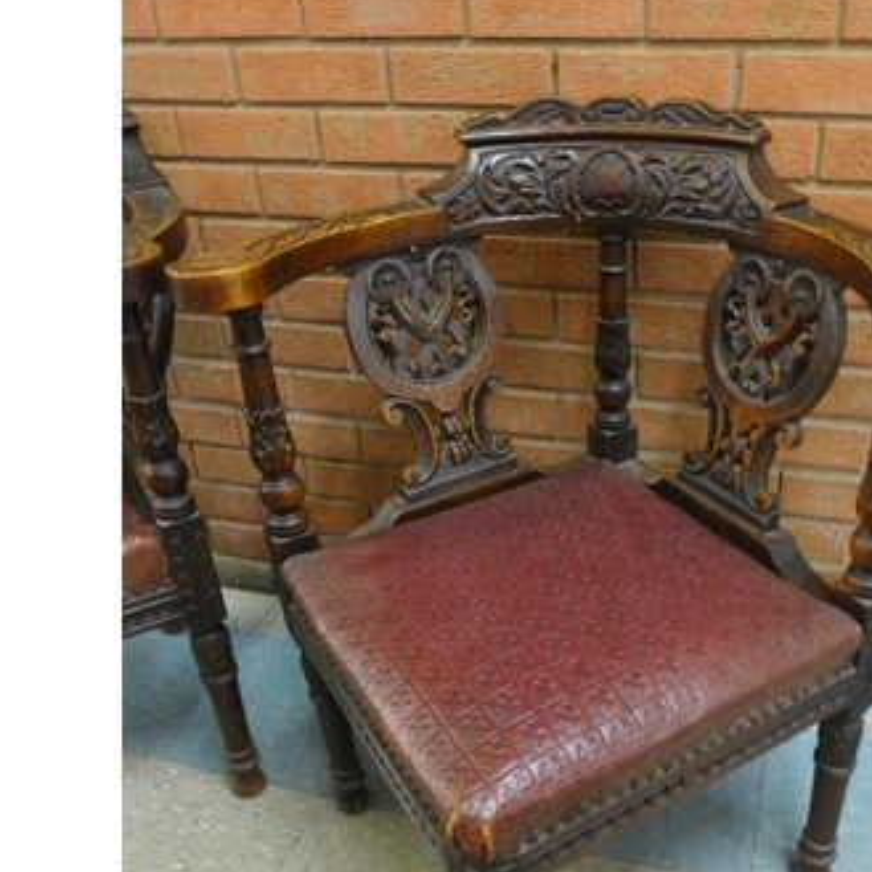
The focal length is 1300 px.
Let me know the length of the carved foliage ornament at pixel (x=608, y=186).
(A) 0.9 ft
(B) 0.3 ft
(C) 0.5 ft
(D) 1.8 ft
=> A
